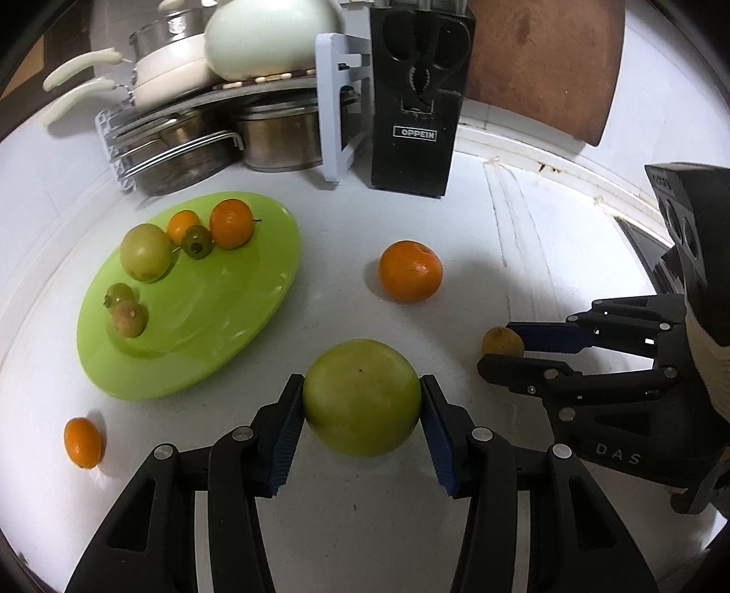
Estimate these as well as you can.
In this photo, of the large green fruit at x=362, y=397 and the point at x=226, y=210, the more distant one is the point at x=226, y=210.
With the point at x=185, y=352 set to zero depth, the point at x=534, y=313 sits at 4 cm.
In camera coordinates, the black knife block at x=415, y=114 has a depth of 21 cm.
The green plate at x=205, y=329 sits 17 cm from the camera.
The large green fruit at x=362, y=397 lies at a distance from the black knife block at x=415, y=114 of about 25 cm.
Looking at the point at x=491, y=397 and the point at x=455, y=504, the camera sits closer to the point at x=455, y=504.
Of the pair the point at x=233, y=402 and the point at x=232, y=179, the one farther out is the point at x=232, y=179.
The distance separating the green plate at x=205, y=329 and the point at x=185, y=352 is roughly 2 cm.
